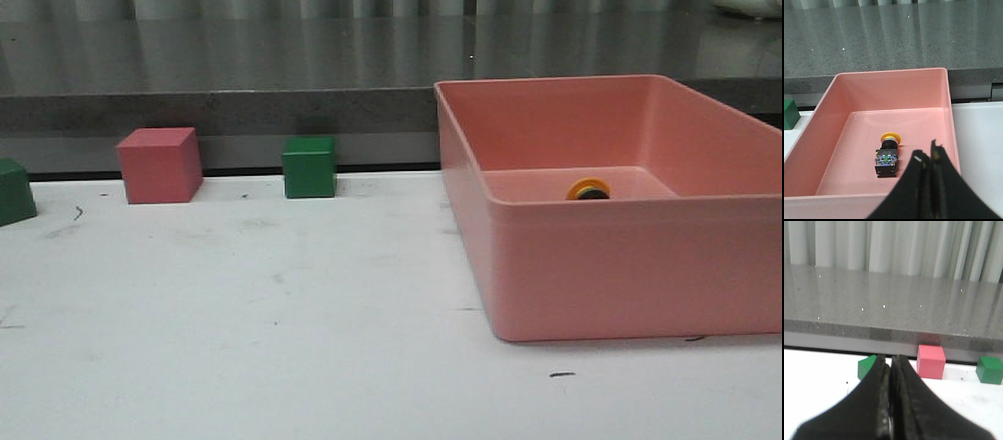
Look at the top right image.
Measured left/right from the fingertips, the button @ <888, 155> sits 66 mm to the left.
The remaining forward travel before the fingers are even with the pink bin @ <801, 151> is 253 mm.
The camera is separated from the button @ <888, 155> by 460 mm.
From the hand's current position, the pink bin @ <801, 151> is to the left.
